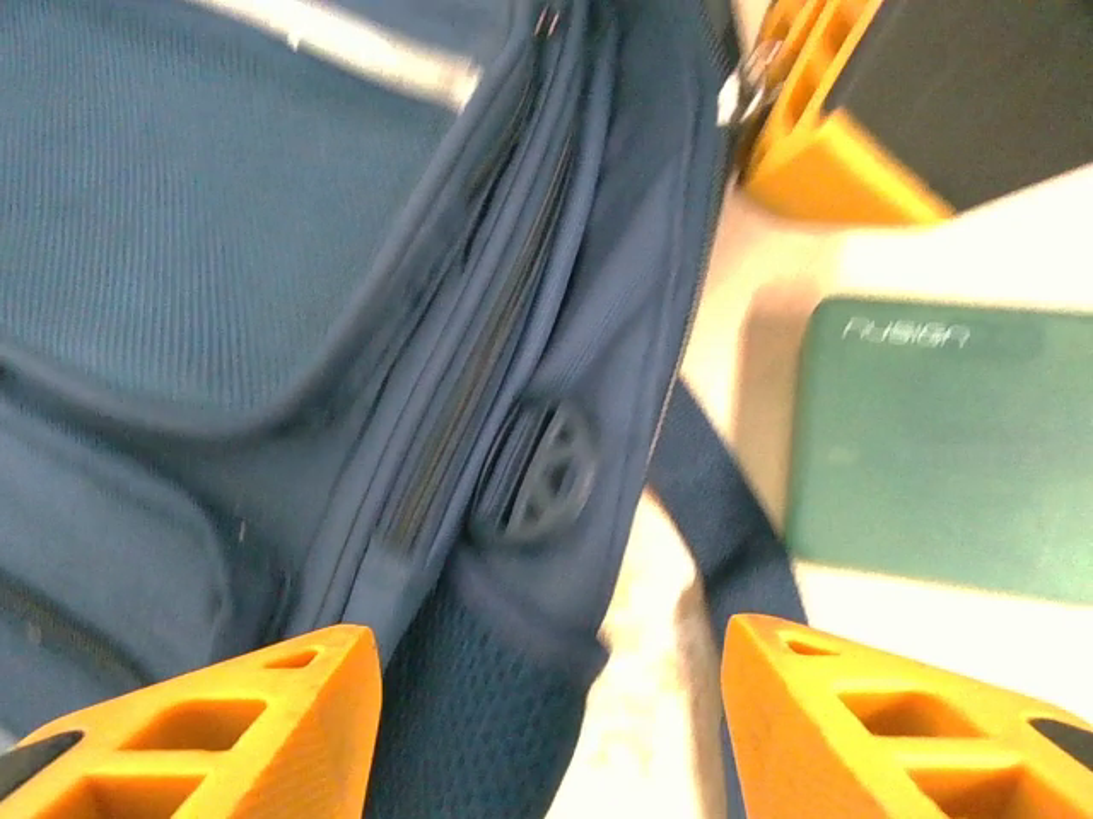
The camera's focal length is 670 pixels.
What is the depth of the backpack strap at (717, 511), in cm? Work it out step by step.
True span ≈ 2.1 cm
Endpoints: (678, 528), (753, 496)
Apparent span = √((753 - 678)² + (528 - 496)²) = 82 px
Depth = focal length × true span / apparent span = 670 × 2.1 / 82 = 17.2 cm
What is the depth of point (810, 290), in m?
0.189
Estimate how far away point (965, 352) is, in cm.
15.4
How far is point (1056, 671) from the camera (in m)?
0.152
